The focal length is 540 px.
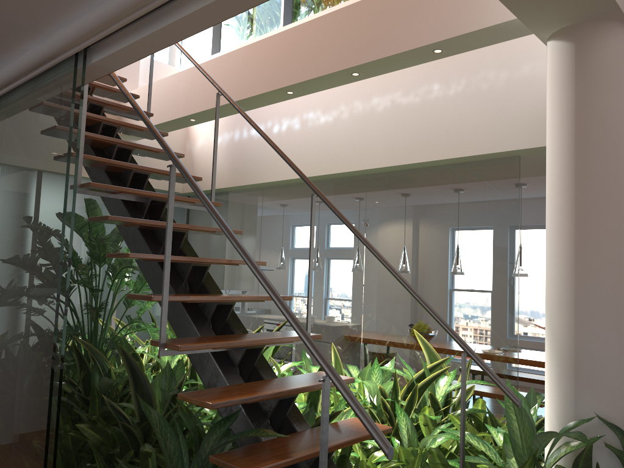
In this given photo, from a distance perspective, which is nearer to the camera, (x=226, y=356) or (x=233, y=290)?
(x=226, y=356)

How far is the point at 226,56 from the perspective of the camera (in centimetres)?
407

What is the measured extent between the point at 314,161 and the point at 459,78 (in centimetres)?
134

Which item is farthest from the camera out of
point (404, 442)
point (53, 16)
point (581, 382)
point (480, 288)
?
point (480, 288)

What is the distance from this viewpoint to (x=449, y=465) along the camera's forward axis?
232cm

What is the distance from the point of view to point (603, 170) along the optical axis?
2.22m

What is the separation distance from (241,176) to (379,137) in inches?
61.4

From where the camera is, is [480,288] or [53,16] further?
[480,288]

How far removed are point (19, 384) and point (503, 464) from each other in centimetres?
206

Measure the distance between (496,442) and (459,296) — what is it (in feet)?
3.80

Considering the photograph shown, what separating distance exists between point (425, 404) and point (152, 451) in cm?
155

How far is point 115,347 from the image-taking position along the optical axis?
346 cm

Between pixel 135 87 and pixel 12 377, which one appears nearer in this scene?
pixel 12 377

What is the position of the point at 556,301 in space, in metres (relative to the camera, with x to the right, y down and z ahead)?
(1.04, 0.29, 2.29)

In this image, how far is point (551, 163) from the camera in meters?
2.37

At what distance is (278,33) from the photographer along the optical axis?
370cm

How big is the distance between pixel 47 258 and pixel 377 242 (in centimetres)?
249

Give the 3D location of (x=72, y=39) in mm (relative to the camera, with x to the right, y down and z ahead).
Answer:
(-876, -711, 1980)

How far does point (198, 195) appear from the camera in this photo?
1.89 metres

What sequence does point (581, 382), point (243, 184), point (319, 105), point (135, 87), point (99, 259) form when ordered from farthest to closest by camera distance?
point (135, 87), point (243, 184), point (319, 105), point (99, 259), point (581, 382)

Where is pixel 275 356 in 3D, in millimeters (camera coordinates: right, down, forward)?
(-324, 1078, 4743)

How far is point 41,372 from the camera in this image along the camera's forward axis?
210 cm

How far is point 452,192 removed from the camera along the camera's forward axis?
12.2 ft
